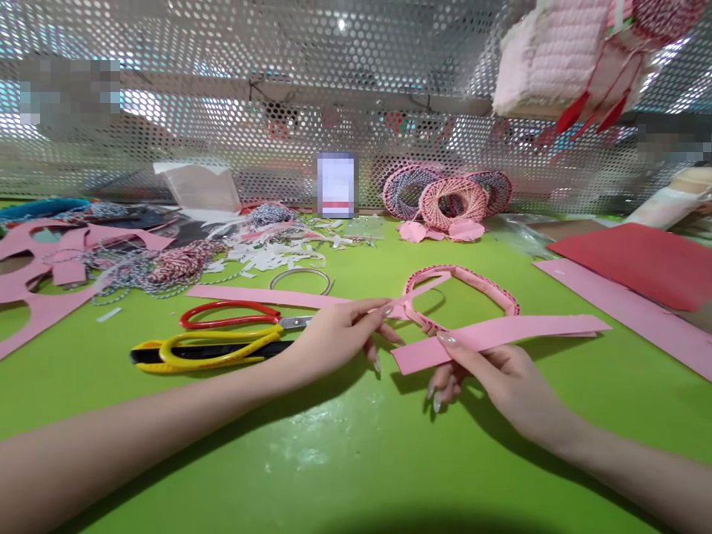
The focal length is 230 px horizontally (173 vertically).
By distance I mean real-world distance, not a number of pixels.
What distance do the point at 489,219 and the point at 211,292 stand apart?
578mm

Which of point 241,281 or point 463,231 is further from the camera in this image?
point 463,231

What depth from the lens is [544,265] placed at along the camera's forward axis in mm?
406

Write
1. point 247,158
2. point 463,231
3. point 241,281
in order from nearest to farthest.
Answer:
1. point 241,281
2. point 463,231
3. point 247,158

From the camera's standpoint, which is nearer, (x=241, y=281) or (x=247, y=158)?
(x=241, y=281)

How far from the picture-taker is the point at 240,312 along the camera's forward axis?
0.285 m

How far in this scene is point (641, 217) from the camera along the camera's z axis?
0.520 meters

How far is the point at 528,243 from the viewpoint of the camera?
1.509 ft

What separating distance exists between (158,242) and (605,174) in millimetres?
1104

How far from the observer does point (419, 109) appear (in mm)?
382

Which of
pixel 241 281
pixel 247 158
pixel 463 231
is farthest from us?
pixel 247 158

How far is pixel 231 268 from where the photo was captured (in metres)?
0.365

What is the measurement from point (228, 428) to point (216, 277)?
0.244m

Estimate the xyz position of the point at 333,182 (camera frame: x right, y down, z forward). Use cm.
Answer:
(-4.7, -24.6, 51.2)

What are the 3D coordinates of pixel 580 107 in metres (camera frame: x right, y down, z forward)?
(0.310, -0.293, 0.307)

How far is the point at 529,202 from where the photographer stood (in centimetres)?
65.2

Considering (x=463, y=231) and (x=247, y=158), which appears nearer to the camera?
(x=463, y=231)

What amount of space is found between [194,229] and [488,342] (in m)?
0.532

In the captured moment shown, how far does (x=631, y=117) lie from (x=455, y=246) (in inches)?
16.53

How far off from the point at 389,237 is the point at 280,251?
0.683 feet

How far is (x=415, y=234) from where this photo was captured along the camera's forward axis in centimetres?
46.3

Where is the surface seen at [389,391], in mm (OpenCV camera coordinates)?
(32, 157, 223)

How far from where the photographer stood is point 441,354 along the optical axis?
198 mm
